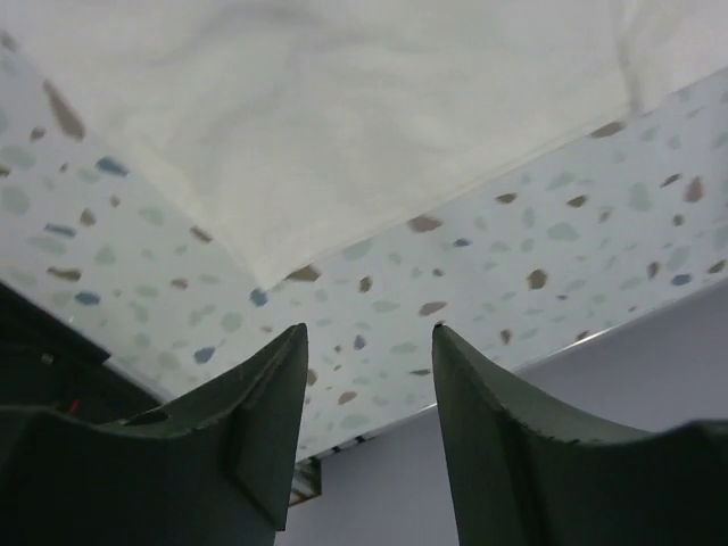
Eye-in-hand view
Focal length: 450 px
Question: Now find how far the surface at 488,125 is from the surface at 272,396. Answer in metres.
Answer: 0.213 m

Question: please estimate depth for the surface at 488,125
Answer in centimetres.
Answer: 25.4 cm

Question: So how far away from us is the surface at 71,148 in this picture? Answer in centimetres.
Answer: 24.0 cm

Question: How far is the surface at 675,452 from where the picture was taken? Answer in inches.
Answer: 1.4 in

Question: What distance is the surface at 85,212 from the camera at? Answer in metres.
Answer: 0.264 m

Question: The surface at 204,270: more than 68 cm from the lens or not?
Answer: no

